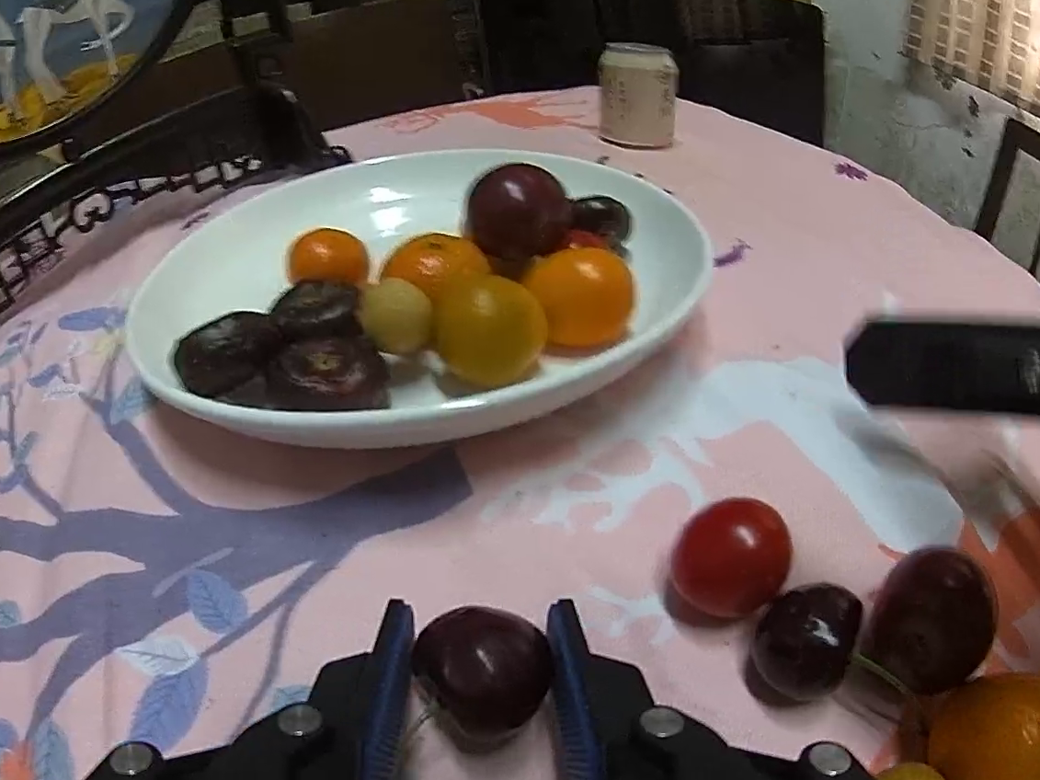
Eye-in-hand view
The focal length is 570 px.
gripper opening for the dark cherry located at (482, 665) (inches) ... 1
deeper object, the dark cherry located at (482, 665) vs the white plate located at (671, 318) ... white plate
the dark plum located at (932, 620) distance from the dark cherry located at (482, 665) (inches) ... 4
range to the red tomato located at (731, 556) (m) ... 0.12
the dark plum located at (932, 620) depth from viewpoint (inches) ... 4
